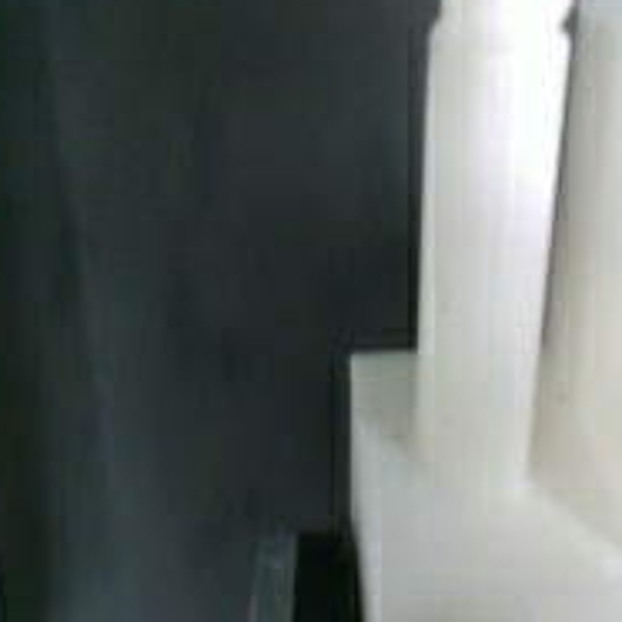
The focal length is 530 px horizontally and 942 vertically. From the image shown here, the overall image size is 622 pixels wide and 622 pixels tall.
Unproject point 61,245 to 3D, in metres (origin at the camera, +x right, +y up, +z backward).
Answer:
(-0.068, 0.010, -0.147)

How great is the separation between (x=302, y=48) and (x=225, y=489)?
74 mm

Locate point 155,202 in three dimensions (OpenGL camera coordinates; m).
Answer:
(-0.043, 0.017, -0.148)

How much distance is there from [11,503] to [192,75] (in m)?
0.081

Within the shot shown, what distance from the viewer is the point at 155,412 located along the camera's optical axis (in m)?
0.149

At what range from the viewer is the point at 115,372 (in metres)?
0.148

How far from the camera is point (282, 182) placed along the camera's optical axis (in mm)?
150

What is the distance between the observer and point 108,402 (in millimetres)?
148

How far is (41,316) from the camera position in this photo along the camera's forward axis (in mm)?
147

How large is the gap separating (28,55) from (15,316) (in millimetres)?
40

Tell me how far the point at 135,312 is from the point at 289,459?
48 millimetres

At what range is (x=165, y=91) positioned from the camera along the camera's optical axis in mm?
148

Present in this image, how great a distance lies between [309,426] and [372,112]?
2.13 inches

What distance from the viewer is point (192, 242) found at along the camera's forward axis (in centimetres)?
14.9

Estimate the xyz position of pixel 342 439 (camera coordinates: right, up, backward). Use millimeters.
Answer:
(9, -21, -152)

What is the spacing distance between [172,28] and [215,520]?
78mm

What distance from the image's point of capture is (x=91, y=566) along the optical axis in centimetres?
14.8

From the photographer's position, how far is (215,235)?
5.88 inches
